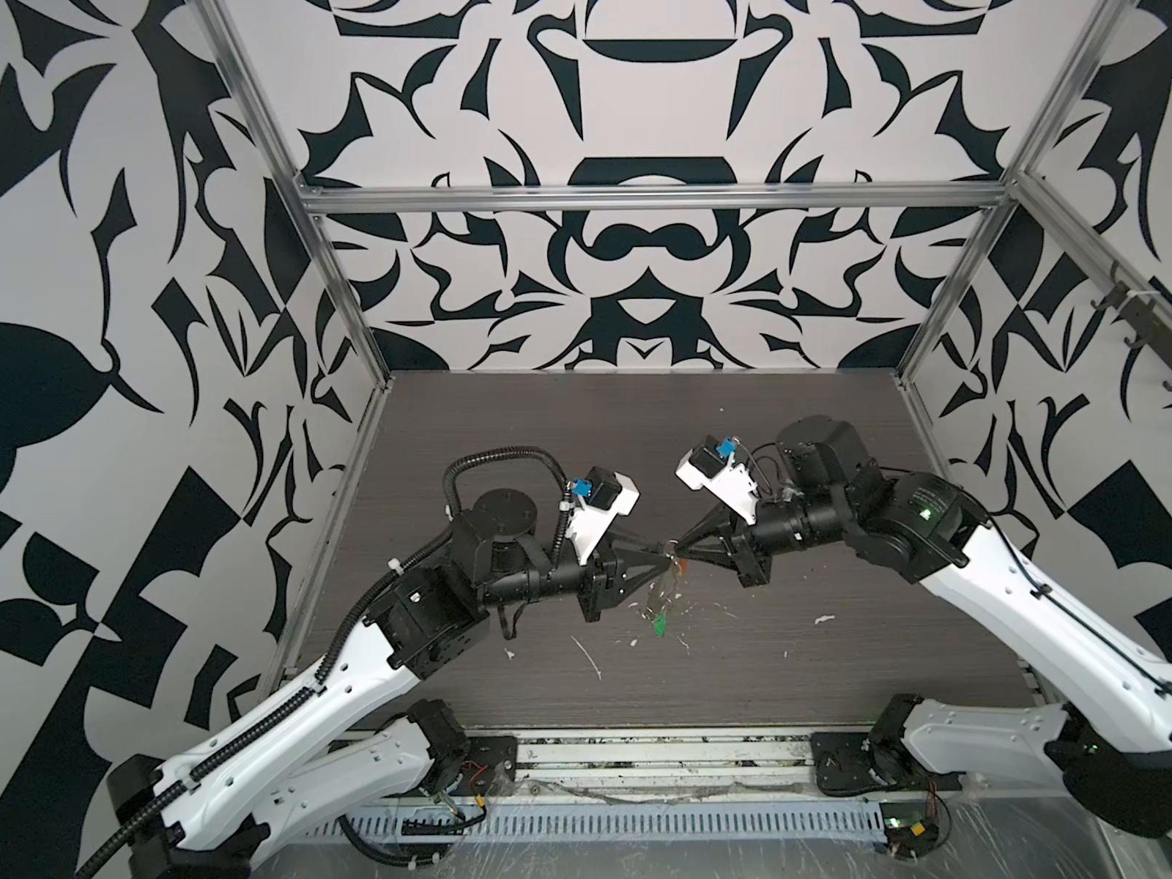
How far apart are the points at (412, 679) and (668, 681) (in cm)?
46.3
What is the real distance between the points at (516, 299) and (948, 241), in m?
0.832
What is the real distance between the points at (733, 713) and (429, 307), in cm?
93.1
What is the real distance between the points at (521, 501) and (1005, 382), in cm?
91.8
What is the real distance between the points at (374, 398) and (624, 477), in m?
0.901
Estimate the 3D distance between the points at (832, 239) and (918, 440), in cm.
45.1
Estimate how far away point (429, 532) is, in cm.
51.2
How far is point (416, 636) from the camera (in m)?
0.471
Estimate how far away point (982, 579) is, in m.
0.428
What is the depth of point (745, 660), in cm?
84.9
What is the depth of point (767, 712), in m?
0.802
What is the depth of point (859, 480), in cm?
48.9
